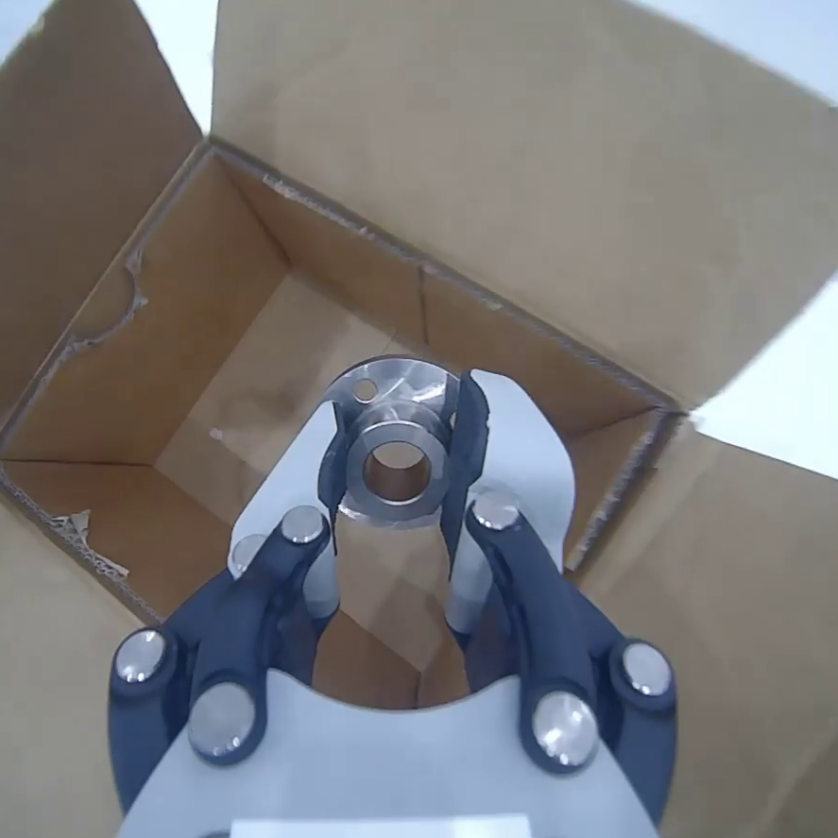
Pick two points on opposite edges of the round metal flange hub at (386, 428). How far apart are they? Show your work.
Physical size: about 5.0 cm
Edges: (376, 524), (395, 356)
Size in pixels = sqrt((395 - 376)^2 + (524 - 356)^2) = 169 px
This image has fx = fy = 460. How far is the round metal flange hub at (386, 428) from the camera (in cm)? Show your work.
Distance from the camera = focal length * physical size / size in pixels = 460 * 5.0 / 169 = 13.6 cm
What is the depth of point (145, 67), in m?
0.20
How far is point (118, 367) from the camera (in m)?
0.30
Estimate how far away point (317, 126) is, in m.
0.21
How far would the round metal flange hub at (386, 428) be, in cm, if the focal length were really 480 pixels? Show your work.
Distance from the camera = focal length * physical size / size in pixels = 480 * 5.0 / 169 = 14.2 cm
